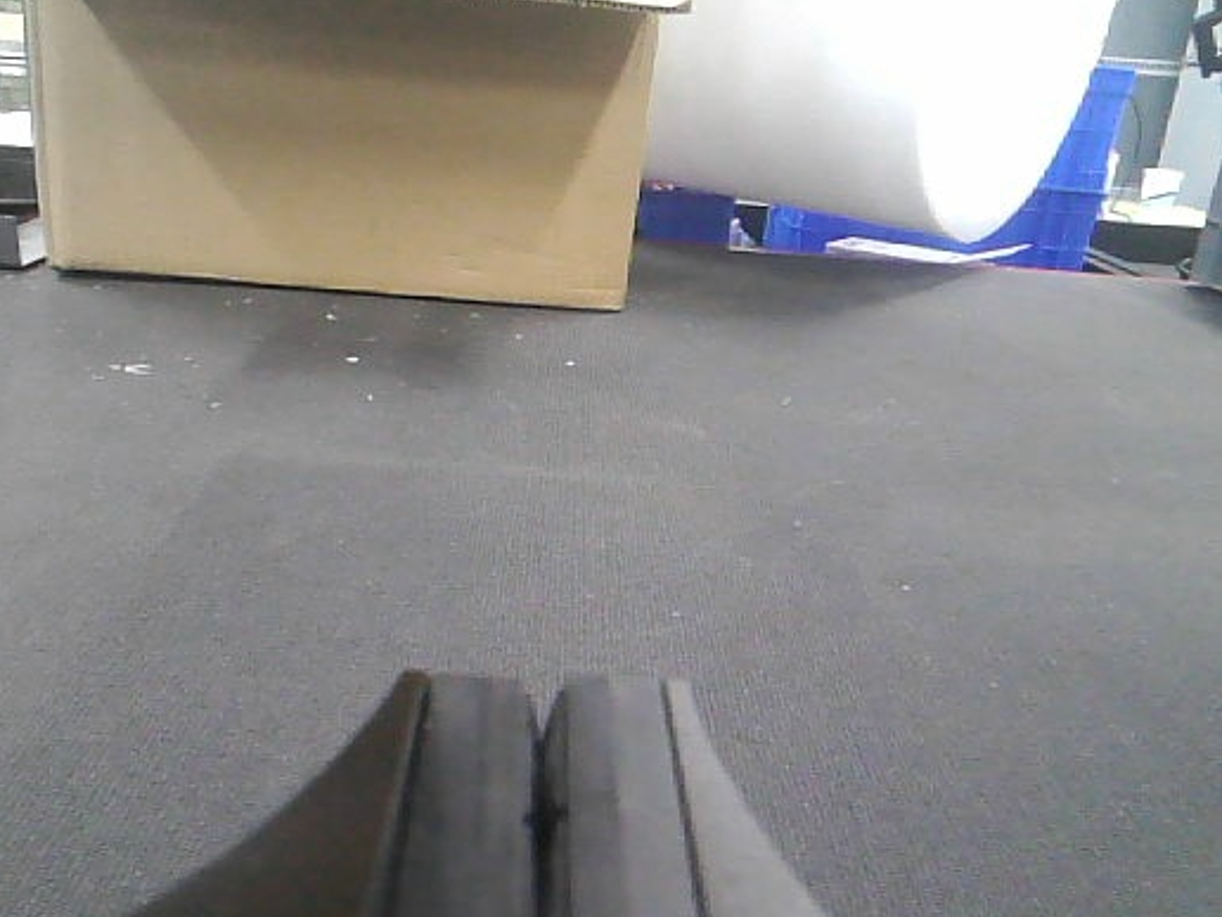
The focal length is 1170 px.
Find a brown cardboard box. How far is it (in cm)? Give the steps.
Pixel: (372, 140)
Edges: (41, 148), (642, 148)
Apparent size = 642 - 41 = 601 px
Real size: about 44.5 cm
Distance from the camera = focal length * real size / apparent size = 1170 * 44.5 / 601 = 86.6 cm
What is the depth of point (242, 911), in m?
0.075
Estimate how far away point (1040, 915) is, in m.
0.313
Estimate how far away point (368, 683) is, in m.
0.392
